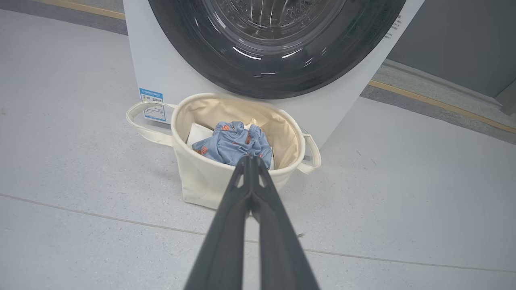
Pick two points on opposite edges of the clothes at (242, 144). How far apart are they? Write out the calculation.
True size ≈ 15.3 cm
Edge pixels: (209, 137), (272, 151)
Size in pixels = √((272 - 209)² + (151 - 137)²) = 65 px
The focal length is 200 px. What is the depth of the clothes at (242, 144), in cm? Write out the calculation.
Depth = focal length · true size / size in pixels = 200 · 15.3 / 65 = 47.1 cm
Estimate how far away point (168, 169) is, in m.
0.583
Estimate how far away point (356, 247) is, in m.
0.551
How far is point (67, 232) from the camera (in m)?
0.423
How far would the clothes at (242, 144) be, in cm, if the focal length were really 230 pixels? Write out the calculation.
Depth = focal length · true size / size in pixels = 230 · 15.3 / 65 = 54.1 cm
